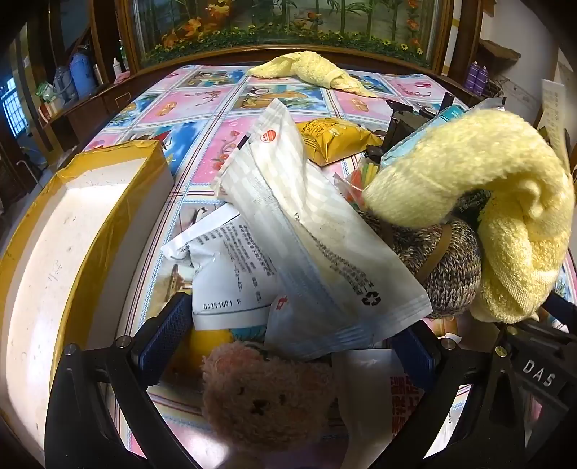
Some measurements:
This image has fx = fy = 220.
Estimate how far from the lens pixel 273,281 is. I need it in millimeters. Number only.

109

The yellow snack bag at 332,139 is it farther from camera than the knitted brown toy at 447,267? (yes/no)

Yes

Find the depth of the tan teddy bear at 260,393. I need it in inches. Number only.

3

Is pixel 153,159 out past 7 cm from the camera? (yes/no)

Yes

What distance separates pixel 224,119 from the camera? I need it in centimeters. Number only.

24

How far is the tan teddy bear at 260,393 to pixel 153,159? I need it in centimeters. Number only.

16

